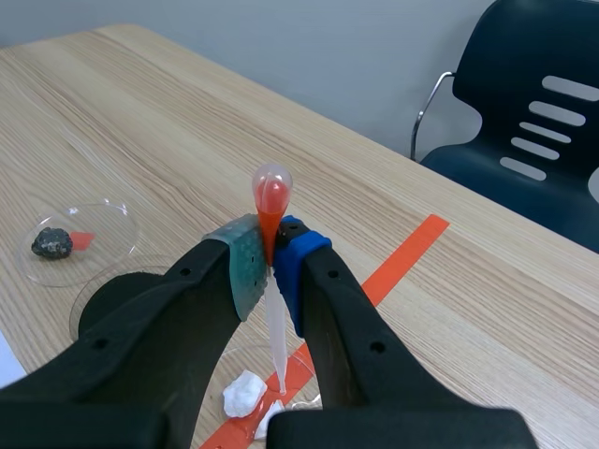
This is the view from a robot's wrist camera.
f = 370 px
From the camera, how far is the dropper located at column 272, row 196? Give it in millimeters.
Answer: Looks like 93 millimeters.
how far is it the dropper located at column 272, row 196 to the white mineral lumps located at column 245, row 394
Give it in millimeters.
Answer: Around 168 millimeters.
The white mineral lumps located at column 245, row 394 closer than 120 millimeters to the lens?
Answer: No.
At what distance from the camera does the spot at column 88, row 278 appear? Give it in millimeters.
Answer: Its depth is about 283 millimeters.
